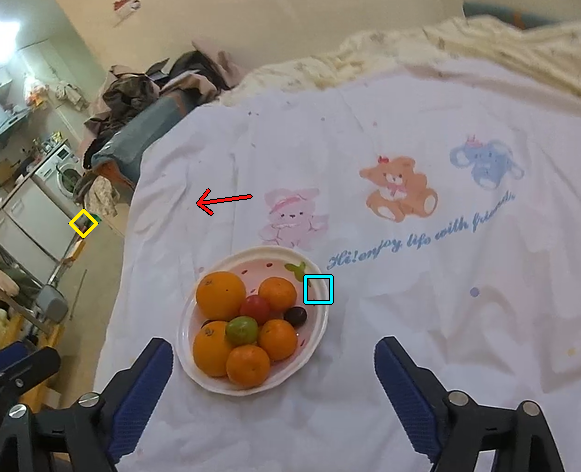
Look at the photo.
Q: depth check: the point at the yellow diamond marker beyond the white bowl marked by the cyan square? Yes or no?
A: Yes
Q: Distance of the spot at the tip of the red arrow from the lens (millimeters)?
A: About 538mm from the camera.
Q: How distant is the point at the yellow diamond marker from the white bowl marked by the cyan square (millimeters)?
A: It comes to 2810mm.
